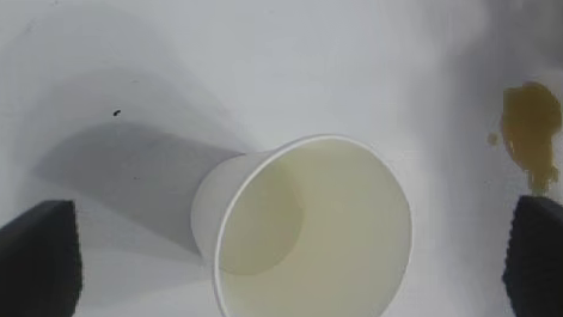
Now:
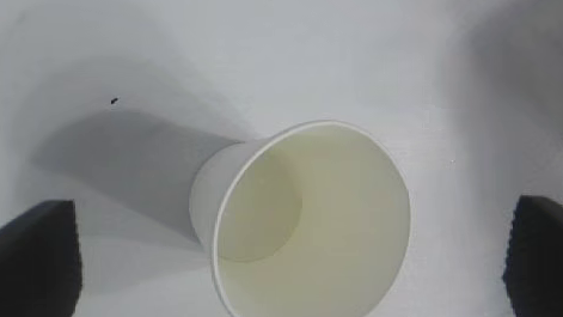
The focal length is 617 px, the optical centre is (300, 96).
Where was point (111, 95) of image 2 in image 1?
[114, 107]
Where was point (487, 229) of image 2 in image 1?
[486, 242]
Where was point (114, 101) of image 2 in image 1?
[116, 113]
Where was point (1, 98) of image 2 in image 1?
[4, 110]
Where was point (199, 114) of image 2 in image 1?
[200, 126]
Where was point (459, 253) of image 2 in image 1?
[458, 266]
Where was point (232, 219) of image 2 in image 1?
[233, 231]
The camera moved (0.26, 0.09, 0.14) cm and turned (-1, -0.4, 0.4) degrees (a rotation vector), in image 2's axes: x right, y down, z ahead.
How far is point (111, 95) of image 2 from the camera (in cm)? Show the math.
In image 1: (114, 107)
Lens distortion: small
Without the rotation = (114, 107) rotated by (1, 0.4, -0.4) degrees = (119, 97)
Shift in x = 119 - 111 = 8 px, too small to triangulate
Depth by eye ≈ 24.9 cm
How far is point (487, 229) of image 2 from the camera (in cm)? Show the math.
In image 1: (486, 242)
Lens distortion: small
Without the rotation = (486, 242) rotated by (1, 0.4, -0.4) degrees = (491, 230)
Shift in x = 491 - 487 = 4 px, too small to triangulate
Depth by eye ≈ 32.2 cm
